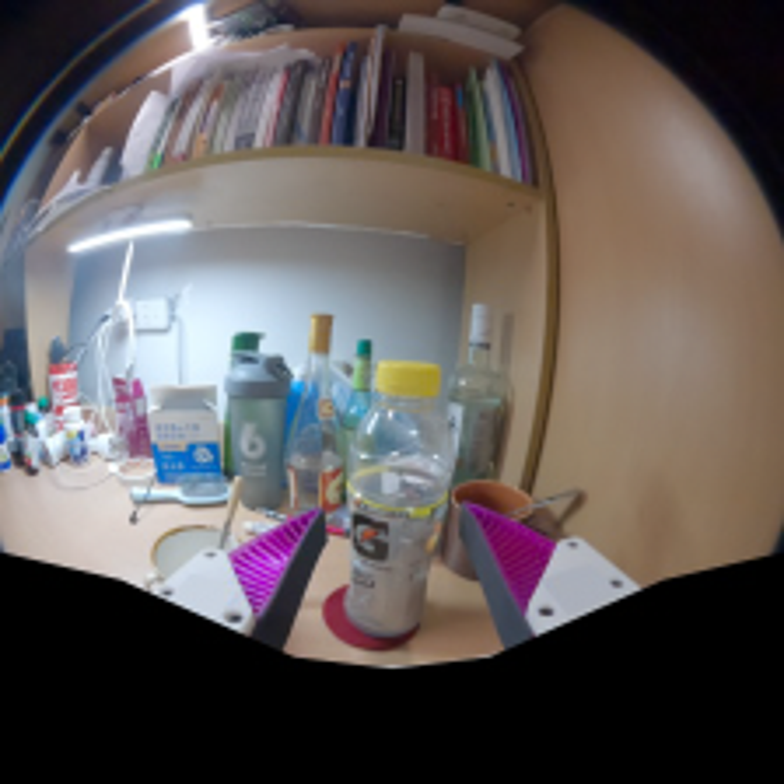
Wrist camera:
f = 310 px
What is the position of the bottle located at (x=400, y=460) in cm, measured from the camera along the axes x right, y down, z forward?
(0.4, 3.7, 16.1)
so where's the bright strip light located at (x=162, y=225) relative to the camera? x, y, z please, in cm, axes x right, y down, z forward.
(-35.3, -25.1, 30.6)
